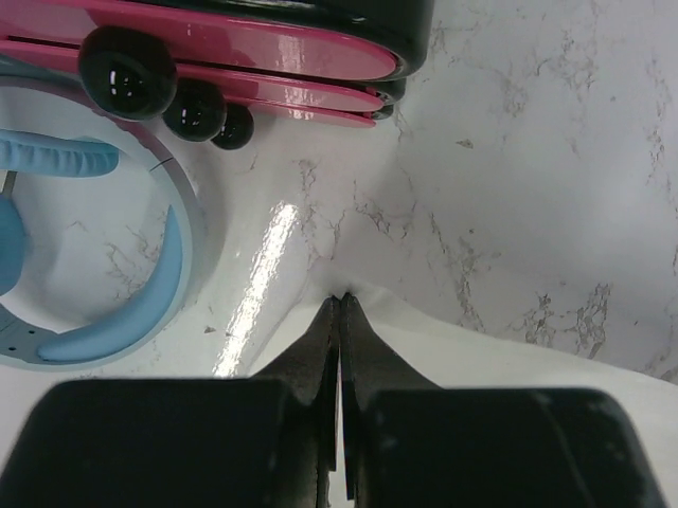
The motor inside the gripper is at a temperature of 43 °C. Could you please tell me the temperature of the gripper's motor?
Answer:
43 °C
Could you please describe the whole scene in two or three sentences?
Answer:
A black gripper points at a white, grey-veined surface that looks like marble, with a plain white sheet or cloth at its fingertips. At the upper left is a glossy pink and black object with round black knobs, and below it is a pale blue, ring-shaped object. A bright streak of reflected light runs across the shiny surface.
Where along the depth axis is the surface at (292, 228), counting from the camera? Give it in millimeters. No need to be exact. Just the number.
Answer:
305
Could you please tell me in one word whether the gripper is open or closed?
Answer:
Closed
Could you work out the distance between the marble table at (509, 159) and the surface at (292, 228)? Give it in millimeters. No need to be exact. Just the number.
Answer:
162
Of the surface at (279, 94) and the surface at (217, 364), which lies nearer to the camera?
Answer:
surface at (279, 94)
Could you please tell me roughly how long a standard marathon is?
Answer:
About 42.2 kilometres
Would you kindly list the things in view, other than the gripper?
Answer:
Pink and black object with knobs, pale blue ring-shaped object, white sheet or cloth, marble-patterned surface
